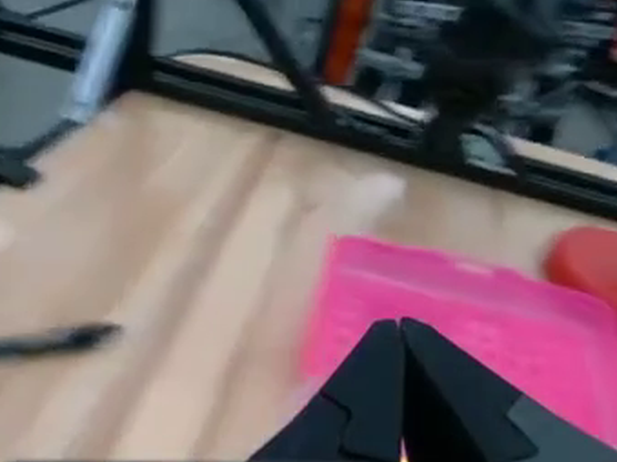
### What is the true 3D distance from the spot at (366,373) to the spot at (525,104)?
Approximately 221.4 centimetres.

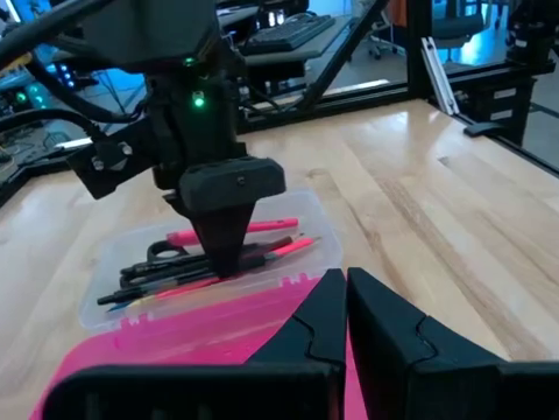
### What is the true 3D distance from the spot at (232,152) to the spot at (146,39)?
Approximately 10.2 centimetres.

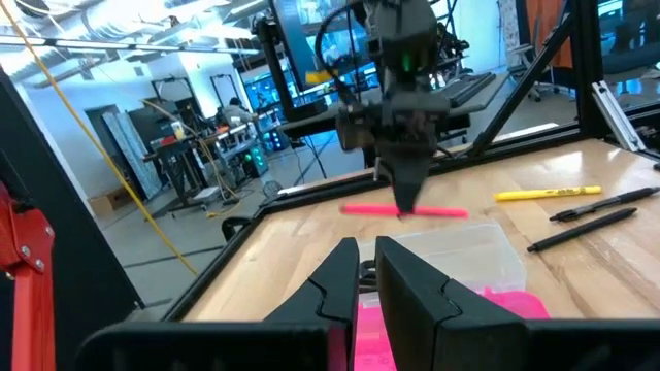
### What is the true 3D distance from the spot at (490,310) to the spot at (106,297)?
Approximately 257.8 centimetres.

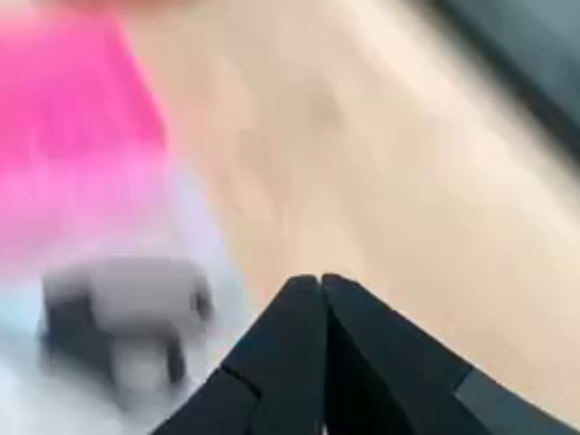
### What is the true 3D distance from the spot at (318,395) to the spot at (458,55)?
Approximately 47.0 centimetres.

